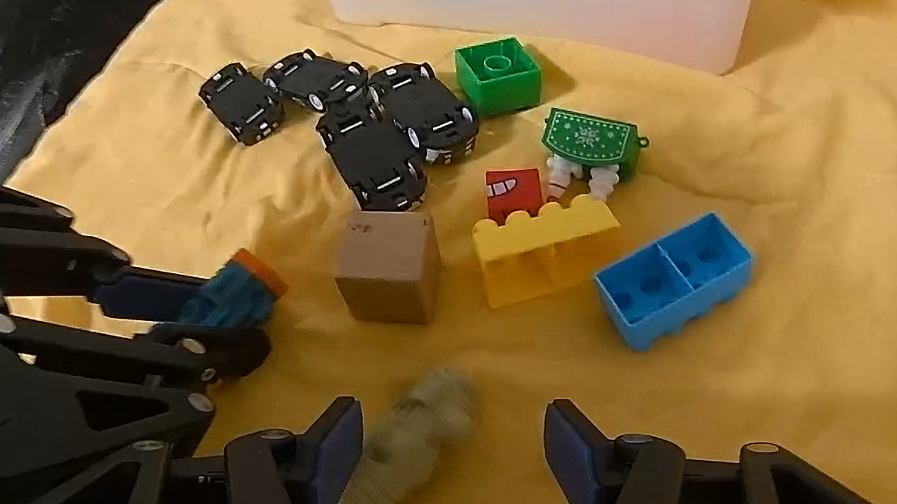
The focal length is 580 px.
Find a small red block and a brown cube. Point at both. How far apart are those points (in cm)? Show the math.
Small red block: at (512, 194), depth ~ 20.9 cm
Brown cube: at (389, 268), depth ~ 18.8 cm
Gap across the image ~ 5.1 cm
Depth gap = 20.9 - 18.8 = 2.1 cm
Distance = sqrt(gap across the image**2 + depth gap**2) = sqrt(5.1**2 + 2.1**2) = 5.5 cm
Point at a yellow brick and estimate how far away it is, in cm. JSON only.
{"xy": [543, 248], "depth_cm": 18.8}
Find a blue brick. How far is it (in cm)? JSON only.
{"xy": [675, 279], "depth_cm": 17.6}
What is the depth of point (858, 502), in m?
0.06
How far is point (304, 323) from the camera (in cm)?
20.8
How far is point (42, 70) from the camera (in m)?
0.56
